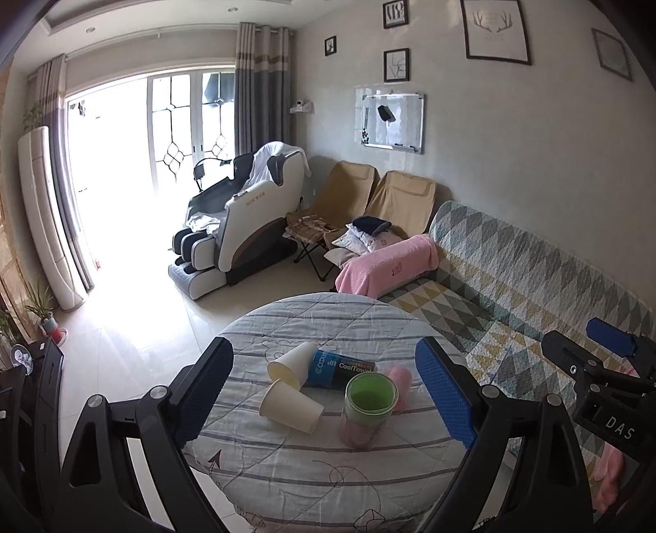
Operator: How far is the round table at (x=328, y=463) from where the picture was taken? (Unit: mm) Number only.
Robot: 296
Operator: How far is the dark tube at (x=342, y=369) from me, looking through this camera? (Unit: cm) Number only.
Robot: 40.1
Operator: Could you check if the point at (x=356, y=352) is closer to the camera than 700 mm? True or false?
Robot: true
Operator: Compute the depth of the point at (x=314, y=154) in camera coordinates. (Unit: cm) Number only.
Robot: 245.9
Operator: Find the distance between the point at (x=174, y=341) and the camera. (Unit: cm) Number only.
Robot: 141.5
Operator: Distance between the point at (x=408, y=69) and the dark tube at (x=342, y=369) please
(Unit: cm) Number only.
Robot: 189.0
